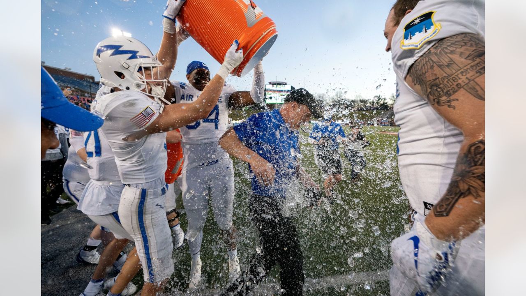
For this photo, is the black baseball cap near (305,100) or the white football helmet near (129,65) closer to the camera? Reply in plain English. Measured from the camera, the closer of the black baseball cap near (305,100) and the white football helmet near (129,65) is the white football helmet.
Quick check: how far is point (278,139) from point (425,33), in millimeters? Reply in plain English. Point (278,139) and point (425,33) sit about 774 millimeters from each other.
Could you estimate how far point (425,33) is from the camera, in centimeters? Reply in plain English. Seen from the camera, point (425,33) lies at a depth of 68.5 centimeters.
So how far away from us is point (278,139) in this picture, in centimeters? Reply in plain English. Point (278,139) has a depth from the camera of 132.8 centimeters.
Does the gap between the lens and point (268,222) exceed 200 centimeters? nope
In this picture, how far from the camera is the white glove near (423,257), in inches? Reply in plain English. The estimated depth of the white glove near (423,257) from the camera is 28.4 inches.
